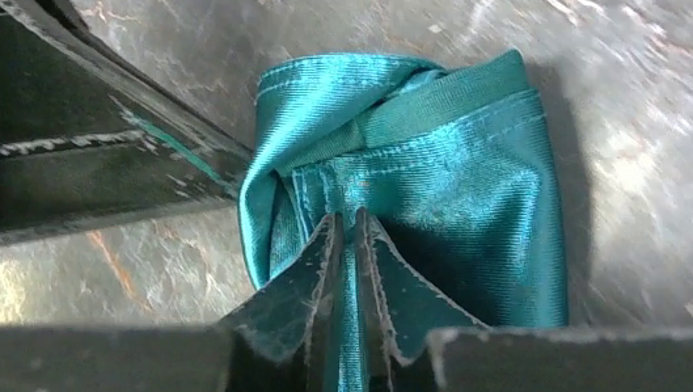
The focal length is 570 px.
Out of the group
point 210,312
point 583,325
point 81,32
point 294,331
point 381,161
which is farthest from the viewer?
point 210,312

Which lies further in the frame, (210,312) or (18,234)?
(210,312)

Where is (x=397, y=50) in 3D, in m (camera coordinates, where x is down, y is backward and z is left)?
(-0.040, -0.155, -0.014)

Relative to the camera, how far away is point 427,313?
0.277 ft

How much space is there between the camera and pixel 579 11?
0.12 metres

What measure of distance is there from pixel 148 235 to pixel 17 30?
0.336 feet

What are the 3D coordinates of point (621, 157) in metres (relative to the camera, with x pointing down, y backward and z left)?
(-0.008, -0.118, -0.058)

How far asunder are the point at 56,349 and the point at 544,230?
107 mm

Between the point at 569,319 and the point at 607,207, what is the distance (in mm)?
26

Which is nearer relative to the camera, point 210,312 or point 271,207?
point 271,207

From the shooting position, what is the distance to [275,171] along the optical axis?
15.4cm

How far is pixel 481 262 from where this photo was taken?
132 mm

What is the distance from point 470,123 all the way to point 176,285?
0.456 ft

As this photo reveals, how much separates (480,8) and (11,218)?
135mm

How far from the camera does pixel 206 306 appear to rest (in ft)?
0.68

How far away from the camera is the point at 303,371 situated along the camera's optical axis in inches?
2.45

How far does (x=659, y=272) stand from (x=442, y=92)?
59 millimetres

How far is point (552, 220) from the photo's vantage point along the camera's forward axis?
0.404 feet

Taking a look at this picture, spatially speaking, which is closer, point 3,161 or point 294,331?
point 294,331

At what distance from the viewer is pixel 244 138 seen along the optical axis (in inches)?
7.70

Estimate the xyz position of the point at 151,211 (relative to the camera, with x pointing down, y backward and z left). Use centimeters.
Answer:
(0.4, -15.7, 5.4)

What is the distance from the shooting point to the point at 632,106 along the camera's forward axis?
0.381 feet

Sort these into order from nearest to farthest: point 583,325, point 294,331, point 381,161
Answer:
point 294,331 < point 583,325 < point 381,161
